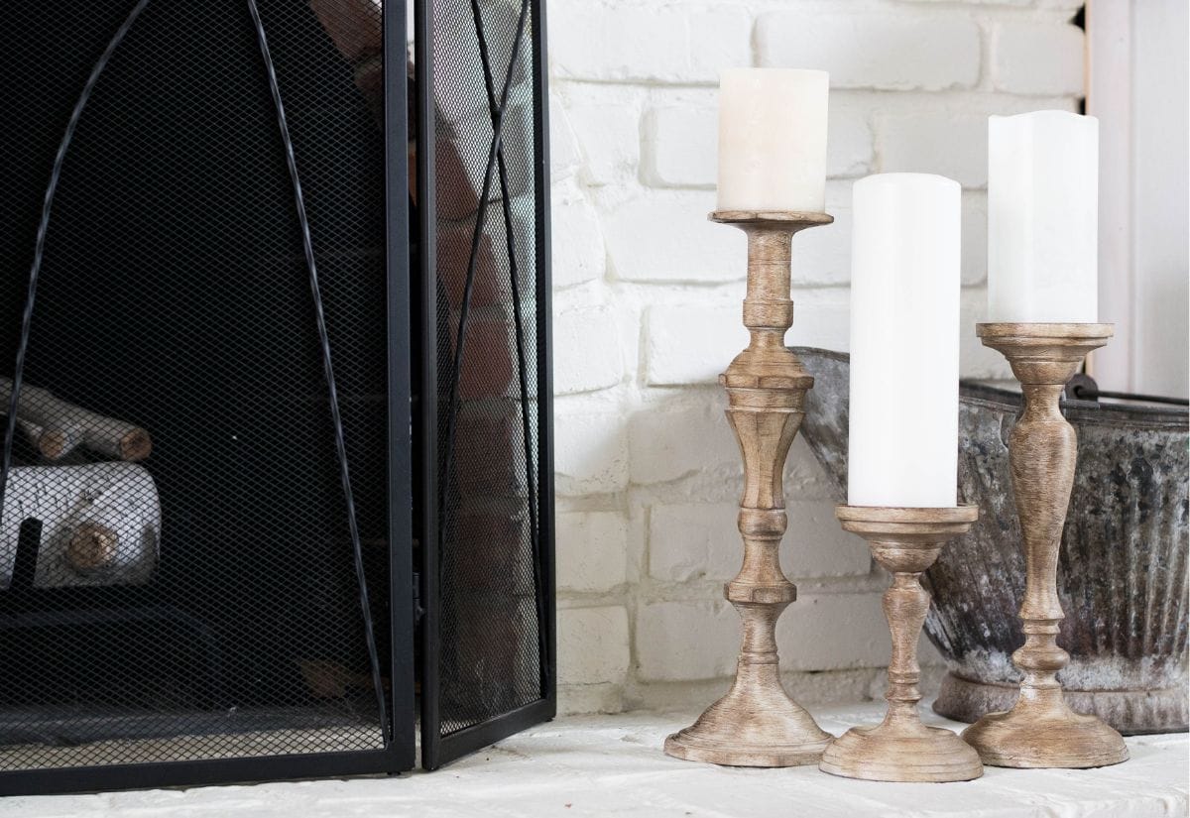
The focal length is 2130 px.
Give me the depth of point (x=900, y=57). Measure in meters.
1.892
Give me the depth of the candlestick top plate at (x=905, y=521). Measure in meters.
1.467
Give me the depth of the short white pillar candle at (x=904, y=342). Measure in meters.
1.485
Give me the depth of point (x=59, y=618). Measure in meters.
1.474
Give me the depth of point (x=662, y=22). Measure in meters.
1.831
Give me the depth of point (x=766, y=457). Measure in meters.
1.579
